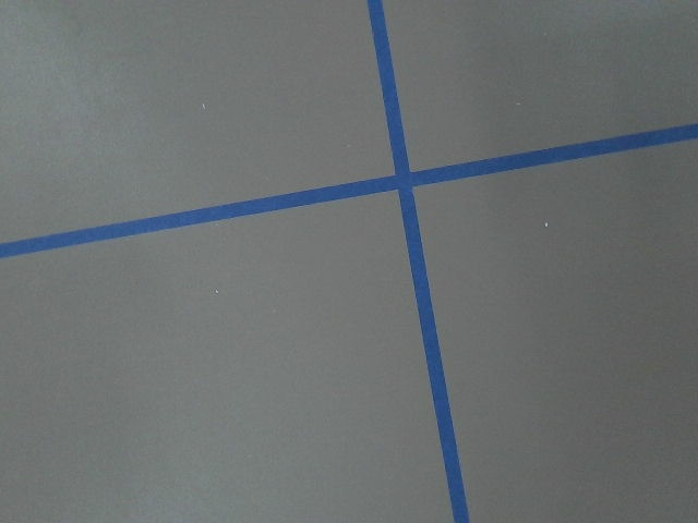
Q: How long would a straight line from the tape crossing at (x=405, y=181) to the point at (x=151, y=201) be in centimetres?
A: 17.9 centimetres
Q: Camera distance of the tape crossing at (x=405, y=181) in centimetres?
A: 34.8 centimetres
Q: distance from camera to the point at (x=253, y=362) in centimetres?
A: 35.1 centimetres
